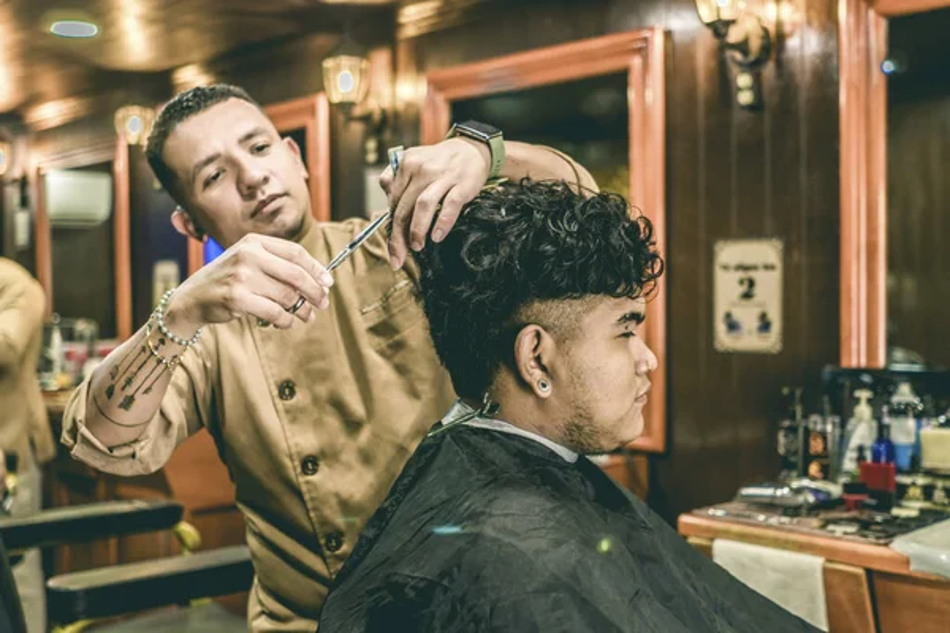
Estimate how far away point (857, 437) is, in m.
2.88
